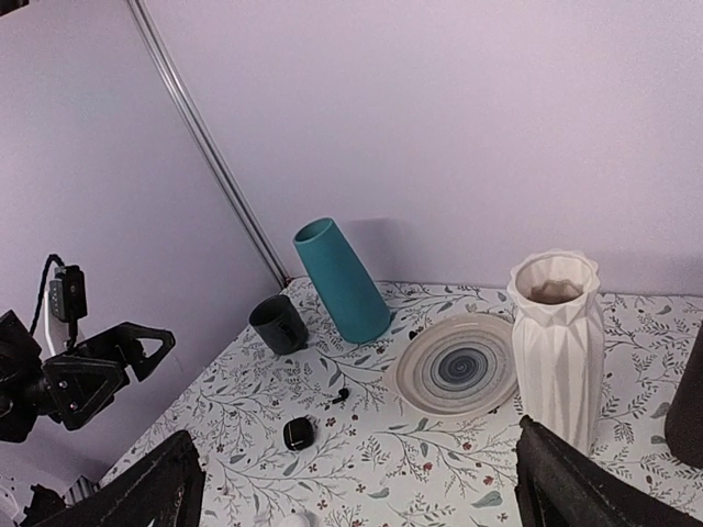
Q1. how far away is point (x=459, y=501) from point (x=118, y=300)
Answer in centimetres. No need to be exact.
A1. 73 centimetres.

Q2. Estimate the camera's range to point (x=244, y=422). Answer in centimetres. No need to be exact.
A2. 59 centimetres.

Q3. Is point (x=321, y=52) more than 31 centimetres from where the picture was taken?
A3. Yep.

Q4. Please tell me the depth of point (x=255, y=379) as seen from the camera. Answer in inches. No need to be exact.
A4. 27 inches.

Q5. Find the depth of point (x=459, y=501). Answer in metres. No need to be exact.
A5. 0.34 metres.

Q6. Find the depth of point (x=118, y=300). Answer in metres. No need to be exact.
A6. 0.69 metres.

